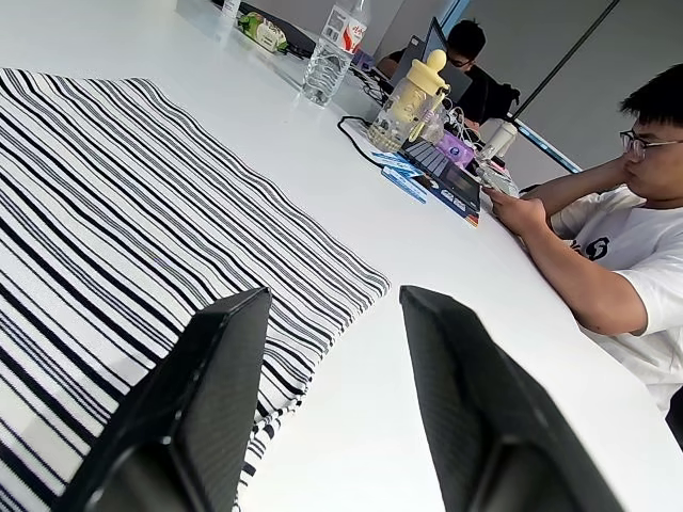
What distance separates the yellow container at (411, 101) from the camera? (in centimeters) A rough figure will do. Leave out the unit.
66

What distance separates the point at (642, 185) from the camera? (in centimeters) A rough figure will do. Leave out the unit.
74

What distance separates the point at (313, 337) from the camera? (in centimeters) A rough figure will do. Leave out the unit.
23

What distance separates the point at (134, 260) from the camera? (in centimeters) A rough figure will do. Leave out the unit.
19

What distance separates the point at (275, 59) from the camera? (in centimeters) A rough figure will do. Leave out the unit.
73

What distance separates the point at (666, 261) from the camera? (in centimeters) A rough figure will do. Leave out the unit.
60

